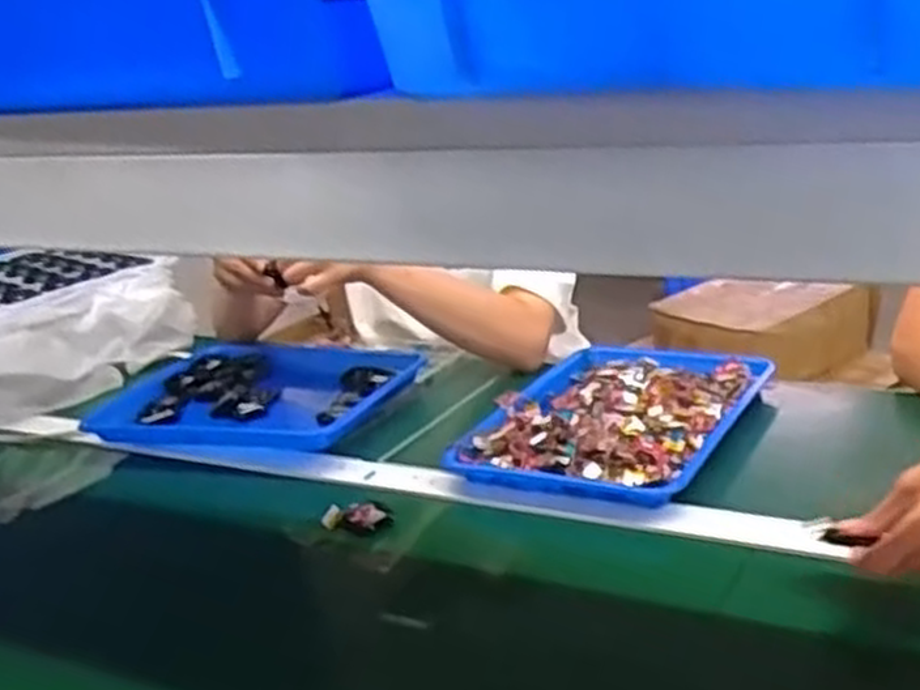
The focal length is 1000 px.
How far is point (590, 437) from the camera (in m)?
1.03
